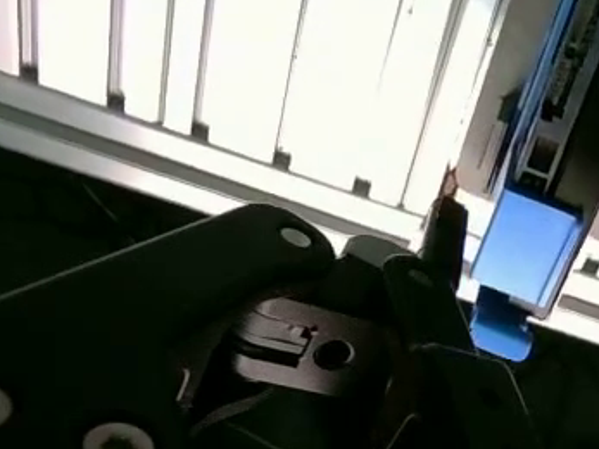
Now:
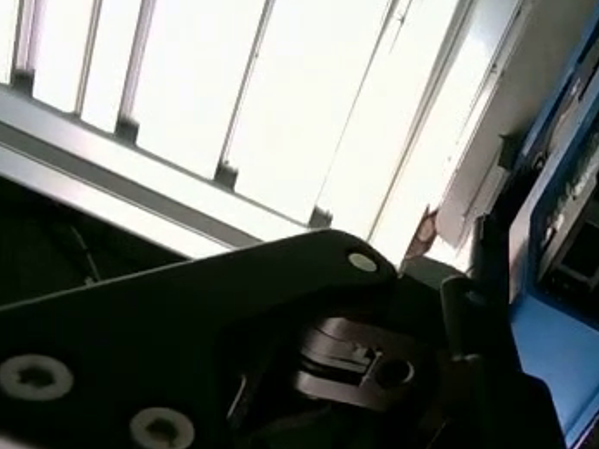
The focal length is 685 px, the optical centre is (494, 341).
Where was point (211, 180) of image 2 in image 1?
[270, 163]
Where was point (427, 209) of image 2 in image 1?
[448, 167]
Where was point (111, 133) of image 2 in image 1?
[188, 135]
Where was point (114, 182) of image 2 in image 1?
[187, 172]
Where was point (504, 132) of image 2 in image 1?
[503, 93]
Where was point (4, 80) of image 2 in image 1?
[101, 102]
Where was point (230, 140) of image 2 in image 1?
[282, 130]
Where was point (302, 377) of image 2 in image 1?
moved
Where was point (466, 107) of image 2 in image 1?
[471, 77]
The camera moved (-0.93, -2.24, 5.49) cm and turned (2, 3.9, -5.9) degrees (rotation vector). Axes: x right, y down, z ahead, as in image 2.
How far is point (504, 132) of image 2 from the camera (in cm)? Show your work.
Match in image 1: (503, 93)
Lens distortion: small
Without the rotation = (503, 93) rotated by (-2, -3.9, 5.9) degrees = (481, 119)
Disparity in x = 481 - 504 = -23 px
Pixels from centre = 481 - 494 = -13 px
Depth = (focal length × move right - pixels from centre × move ahead) / disparity = (685 × (-0.93) - (-13) × 5.49) / (-23) = (-637.05 - (-71.37)) / (-23) = -565.68 / (-23) = 24.6 cm
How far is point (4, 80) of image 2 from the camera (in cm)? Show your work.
Match in image 1: (101, 102)
Lens distortion: too large to triangulate
Depth ≈ 25.1 cm
